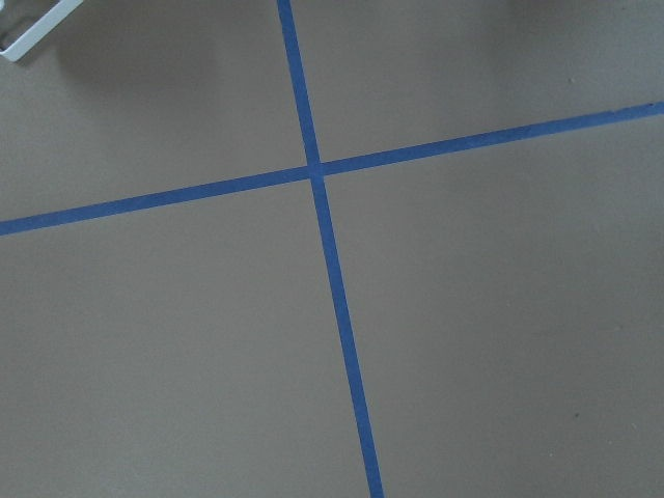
Input: how far away is pixel [39, 331] from the camera in this shot
Answer in cm. Roughly is fine. Answer in a sentence.
Output: Pixel [39, 331] appears at a camera distance of 35 cm.
Input: Compute the depth of pixel [312, 208] in camera coordinates. Answer in cm. Roughly is fine. Answer in a sentence.
Output: The z-distance from the camera to pixel [312, 208] is 36 cm.
Input: Can you measure pixel [7, 32] to pixel [39, 331], in cm? Roughly is fine. Answer in a sentence.
Output: The direct distance between pixel [7, 32] and pixel [39, 331] works out to 22 cm.
Input: Find the distance between pixel [27, 27] and the camera. Answer in cm. Roughly is fine. Answer in a sentence.
Output: In camera coordinates, pixel [27, 27] has a depth of 35 cm.
Input: i need the depth for pixel [527, 92]
Answer in cm. Roughly is fine. Answer in a sentence.
Output: The depth of pixel [527, 92] is 37 cm.
Input: Report the depth value at pixel [618, 182]. Answer in cm. Roughly is fine. Answer in a sentence.
Output: The range from the camera to pixel [618, 182] is 37 cm.
Input: Pixel [527, 92] is how far from pixel [312, 208], in cm? Roughly is fine. Answer in a sentence.
Output: Pixel [527, 92] lies at a distance from pixel [312, 208] of about 19 cm.
